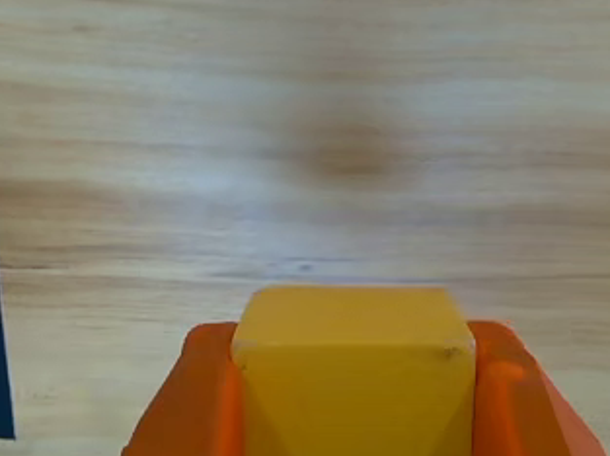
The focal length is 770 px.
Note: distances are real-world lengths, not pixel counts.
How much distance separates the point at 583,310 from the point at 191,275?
137 millimetres

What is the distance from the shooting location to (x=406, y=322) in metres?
0.130

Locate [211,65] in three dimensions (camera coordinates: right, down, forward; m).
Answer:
(-0.029, -0.050, 0.243)

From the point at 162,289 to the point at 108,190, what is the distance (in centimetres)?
3.8

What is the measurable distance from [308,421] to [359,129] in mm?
138

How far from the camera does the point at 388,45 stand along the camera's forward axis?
241mm

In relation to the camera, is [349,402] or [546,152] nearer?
[349,402]

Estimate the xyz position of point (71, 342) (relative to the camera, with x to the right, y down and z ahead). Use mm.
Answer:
(-83, 41, 269)

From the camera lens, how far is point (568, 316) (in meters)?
0.265

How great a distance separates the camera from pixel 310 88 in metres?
0.245

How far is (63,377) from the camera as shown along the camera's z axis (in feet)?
0.895

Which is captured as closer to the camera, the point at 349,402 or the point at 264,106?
the point at 349,402

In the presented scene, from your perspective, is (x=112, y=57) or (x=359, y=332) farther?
(x=112, y=57)

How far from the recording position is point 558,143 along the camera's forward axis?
248 millimetres

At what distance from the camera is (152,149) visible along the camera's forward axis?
0.821 ft

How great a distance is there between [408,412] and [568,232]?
0.503 feet

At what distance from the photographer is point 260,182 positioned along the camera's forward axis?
0.253 meters

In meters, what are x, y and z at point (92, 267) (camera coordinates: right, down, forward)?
(-0.072, 0.014, 0.261)

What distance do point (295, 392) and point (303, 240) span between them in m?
0.135

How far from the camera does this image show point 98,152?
0.251m

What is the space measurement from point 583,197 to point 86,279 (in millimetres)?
170
